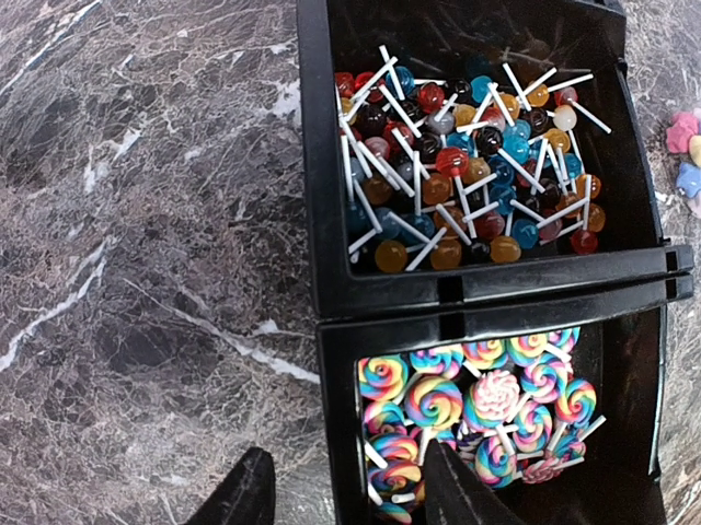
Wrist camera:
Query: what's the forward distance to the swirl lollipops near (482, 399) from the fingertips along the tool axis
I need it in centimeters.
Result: I'd say 5.5 cm.
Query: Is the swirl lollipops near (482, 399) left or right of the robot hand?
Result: Right!
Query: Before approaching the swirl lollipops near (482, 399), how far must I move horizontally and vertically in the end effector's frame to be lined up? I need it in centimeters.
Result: You'd move 6.2 cm right and 3.3 cm down.
